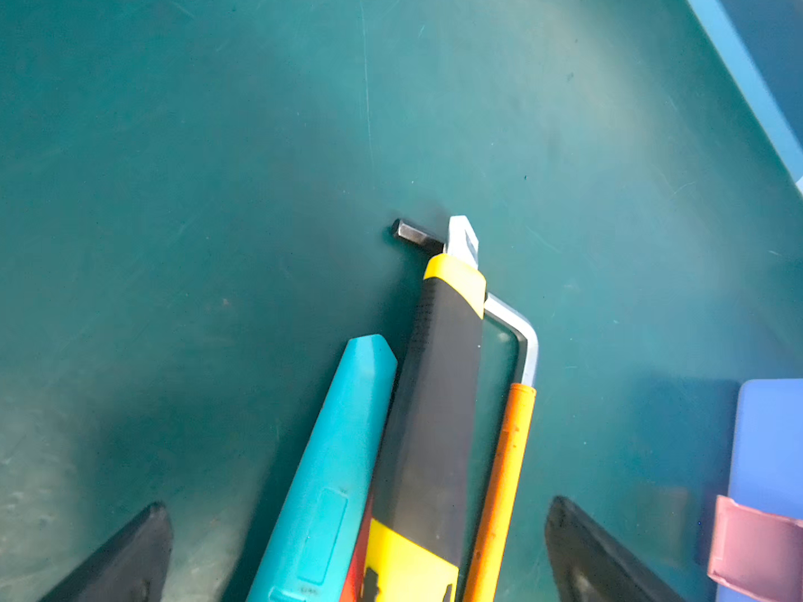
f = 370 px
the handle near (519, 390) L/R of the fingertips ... Right.
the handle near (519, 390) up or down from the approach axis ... Down.
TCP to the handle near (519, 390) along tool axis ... 8 cm.
